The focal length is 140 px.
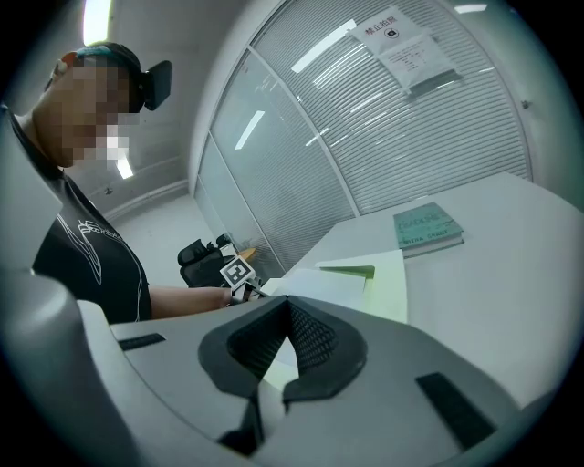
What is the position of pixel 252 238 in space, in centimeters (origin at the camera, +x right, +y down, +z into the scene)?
(-54.2, 10.4, 184.9)

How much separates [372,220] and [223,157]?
5.520 ft

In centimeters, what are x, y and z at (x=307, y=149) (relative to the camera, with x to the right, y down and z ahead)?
(10.4, -52.4, 80.3)

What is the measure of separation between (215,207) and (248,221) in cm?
102.3

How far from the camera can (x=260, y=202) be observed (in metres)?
1.37

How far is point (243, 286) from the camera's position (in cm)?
28.7

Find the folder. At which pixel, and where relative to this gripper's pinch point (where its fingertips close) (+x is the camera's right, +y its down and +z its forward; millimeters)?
[387, 283], offset (172, 38, 96)

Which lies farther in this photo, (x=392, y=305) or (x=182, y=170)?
(x=182, y=170)

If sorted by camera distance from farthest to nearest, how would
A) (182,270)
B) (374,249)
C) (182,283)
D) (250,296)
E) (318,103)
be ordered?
(182,283), (182,270), (318,103), (374,249), (250,296)

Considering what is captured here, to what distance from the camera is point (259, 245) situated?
180.4 cm

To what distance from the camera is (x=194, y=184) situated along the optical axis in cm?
246.3

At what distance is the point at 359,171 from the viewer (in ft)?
2.22

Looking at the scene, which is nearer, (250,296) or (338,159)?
(250,296)

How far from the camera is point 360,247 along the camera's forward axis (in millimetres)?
468

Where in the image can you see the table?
(512, 275)

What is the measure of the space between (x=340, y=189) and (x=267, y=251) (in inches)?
48.56

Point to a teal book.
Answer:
(427, 227)

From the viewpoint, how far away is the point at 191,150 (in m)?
1.90

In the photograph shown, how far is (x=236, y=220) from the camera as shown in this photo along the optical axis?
1902 mm

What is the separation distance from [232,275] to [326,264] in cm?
24.5
